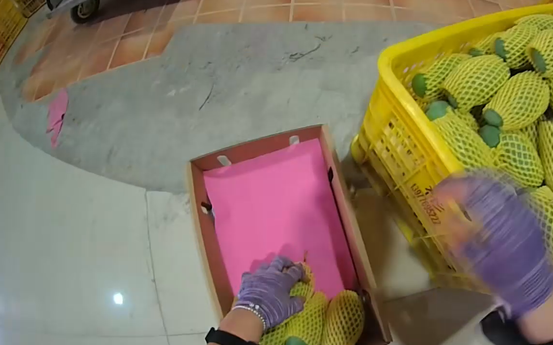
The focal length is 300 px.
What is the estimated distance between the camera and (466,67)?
1.123ft

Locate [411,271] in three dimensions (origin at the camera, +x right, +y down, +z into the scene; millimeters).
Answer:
(268, 201, 533)

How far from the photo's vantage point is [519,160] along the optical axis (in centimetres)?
30.0

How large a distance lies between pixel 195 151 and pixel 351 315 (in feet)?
1.590

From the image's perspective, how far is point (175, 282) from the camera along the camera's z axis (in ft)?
1.990

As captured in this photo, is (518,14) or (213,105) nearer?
(518,14)

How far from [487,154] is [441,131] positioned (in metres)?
0.072

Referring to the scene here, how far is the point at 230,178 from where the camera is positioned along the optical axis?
606 mm

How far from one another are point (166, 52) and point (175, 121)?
0.833 ft

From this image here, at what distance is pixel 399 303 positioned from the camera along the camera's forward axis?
539 millimetres

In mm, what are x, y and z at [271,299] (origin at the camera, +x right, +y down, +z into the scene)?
(-14, 180, 401)

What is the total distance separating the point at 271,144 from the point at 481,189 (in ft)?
1.480

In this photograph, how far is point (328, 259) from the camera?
1.807 ft

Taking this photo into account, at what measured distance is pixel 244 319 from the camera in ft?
1.199

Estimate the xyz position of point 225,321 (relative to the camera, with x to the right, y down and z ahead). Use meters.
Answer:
(-0.080, 0.195, 0.365)

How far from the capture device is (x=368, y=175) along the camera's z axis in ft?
1.941

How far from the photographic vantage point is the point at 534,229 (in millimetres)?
147

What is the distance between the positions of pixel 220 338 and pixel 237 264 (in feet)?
0.793

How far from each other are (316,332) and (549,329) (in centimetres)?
37.7
